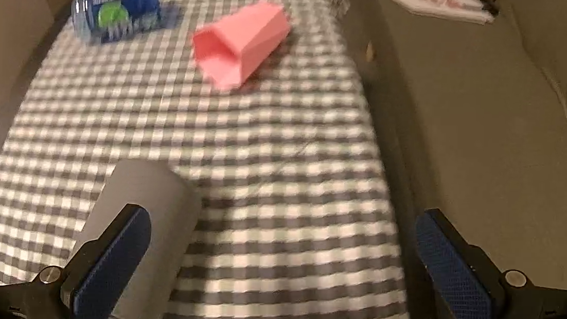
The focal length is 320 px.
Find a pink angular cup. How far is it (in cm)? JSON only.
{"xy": [241, 46], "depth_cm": 27.4}
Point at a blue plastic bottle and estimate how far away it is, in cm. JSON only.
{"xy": [117, 10], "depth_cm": 32.4}
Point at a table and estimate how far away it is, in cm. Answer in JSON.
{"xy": [284, 162], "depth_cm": 26.3}
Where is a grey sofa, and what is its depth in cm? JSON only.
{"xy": [542, 89], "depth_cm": 63.6}
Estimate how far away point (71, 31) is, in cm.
37.6
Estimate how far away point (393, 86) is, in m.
0.720
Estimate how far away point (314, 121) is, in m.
0.292
